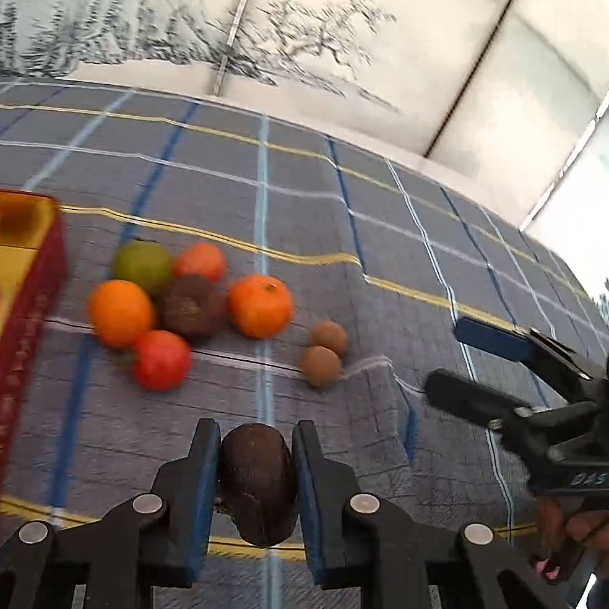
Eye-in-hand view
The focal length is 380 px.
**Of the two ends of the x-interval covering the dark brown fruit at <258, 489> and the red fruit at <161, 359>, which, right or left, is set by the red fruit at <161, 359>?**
Left

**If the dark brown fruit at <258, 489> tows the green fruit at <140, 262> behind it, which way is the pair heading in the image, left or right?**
Right

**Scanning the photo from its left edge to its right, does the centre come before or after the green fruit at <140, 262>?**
After

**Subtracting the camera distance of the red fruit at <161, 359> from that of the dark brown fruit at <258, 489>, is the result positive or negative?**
Negative

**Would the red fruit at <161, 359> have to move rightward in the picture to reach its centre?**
Yes

